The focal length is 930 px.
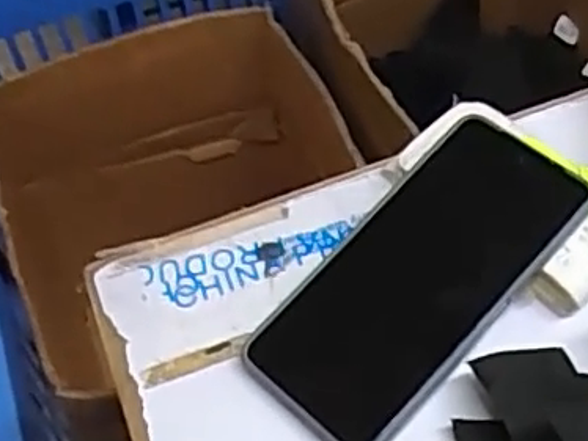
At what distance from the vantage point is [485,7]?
1.225 meters

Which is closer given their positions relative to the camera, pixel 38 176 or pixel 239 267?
pixel 239 267

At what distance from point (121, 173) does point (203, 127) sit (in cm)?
11.7

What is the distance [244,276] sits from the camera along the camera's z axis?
0.452m

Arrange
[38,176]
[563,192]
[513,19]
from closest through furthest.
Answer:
[563,192] → [38,176] → [513,19]

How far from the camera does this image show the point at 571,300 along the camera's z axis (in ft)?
1.368

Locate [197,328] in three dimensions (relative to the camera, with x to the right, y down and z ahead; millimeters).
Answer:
(-45, 51, 437)

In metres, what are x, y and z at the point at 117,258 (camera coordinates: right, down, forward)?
(-0.087, 0.019, 0.462)

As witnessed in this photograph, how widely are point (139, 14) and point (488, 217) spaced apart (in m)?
0.769

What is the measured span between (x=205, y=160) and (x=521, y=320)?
0.786 m

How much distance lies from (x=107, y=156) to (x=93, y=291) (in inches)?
26.95

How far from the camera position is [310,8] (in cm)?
113.8

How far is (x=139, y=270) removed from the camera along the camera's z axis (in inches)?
17.93

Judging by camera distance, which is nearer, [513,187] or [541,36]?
[513,187]

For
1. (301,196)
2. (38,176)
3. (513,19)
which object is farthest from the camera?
(513,19)

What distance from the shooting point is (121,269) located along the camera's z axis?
457 mm

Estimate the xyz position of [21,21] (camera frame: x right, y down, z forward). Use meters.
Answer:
(-0.298, -0.219, 1.025)

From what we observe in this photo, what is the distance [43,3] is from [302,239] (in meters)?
0.698

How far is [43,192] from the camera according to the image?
3.708ft

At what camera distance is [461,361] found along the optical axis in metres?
0.401

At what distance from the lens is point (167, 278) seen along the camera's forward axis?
0.455 meters

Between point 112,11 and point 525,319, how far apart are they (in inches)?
29.69

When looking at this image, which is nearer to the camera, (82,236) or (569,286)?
(569,286)
